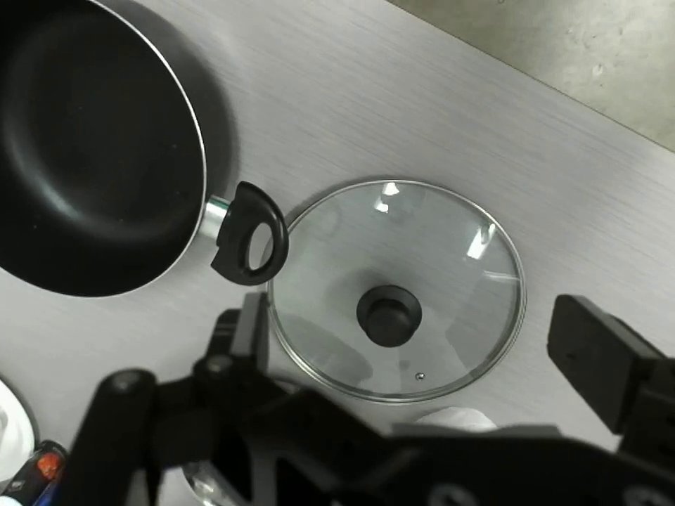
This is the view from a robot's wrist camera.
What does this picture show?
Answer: A robot gripper is held above a grey surface with a black pot and a clear glass lid on it.
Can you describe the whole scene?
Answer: A dark pot with a looped side handle sits at the upper left of a grey surface, next to a round glass lid with a metal rim. Dark gripper parts cover much of the bottom and reach in from the right. Part of a white round item and a small object with a red-orange patch are visible at the lower left.
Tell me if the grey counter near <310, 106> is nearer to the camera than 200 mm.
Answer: No.
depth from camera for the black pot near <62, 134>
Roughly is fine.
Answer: 484 mm.
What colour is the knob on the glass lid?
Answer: The knob is black.
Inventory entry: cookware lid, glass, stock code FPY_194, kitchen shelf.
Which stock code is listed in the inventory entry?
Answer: FPY_194
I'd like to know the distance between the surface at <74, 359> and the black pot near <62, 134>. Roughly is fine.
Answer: 277 mm.
